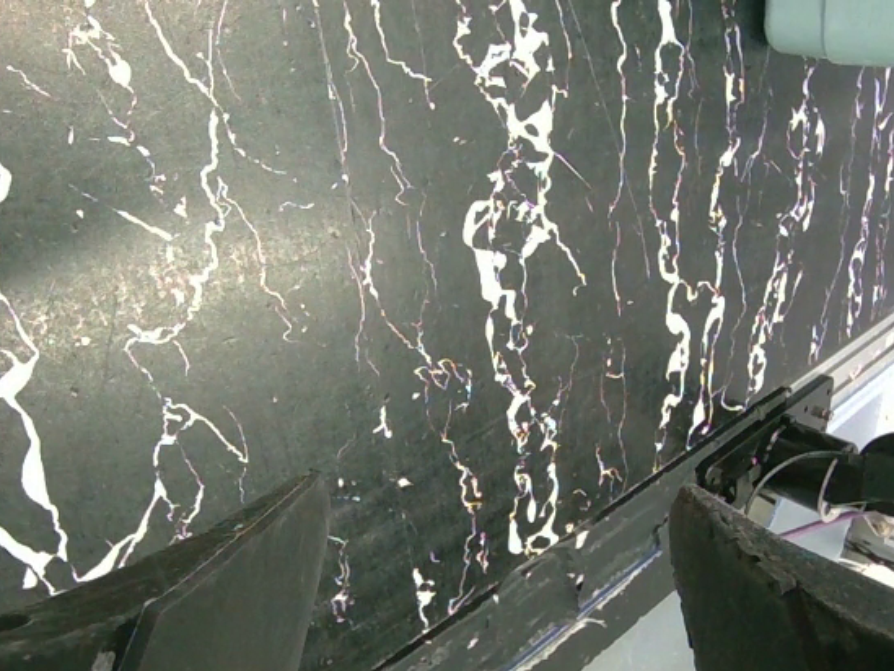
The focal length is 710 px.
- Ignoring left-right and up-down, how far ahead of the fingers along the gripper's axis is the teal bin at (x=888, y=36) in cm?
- 26.6 cm
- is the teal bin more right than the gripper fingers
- yes
